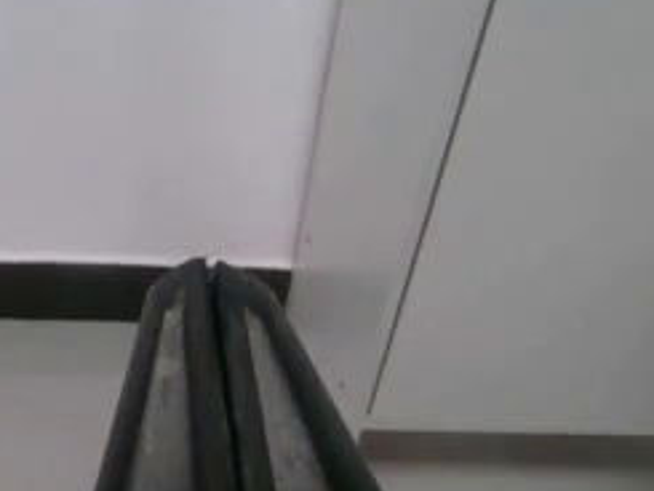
Find the depth of the cabinet located at <625, 132>. Tell me briefly.

Its depth is about 0.496 m.

Can you tell how far the surface at <217, 68> is from the camera? Tell me briefly.

Depth: 0.690 m.

Looking at this photo, what's the depth of the surface at <97, 97>? Tell me briefly.

That's 0.681 m.

The surface at <423, 270> is it farther from camera than the surface at <289, 161>?

No.

